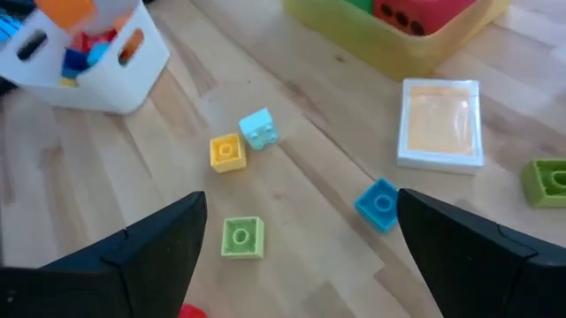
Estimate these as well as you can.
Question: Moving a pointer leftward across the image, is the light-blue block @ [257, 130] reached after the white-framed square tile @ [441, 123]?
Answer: yes

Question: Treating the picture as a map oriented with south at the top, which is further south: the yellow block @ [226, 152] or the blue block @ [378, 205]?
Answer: the yellow block

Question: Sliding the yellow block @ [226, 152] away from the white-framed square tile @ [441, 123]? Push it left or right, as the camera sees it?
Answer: left

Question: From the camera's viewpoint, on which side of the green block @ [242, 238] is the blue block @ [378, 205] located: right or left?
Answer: right

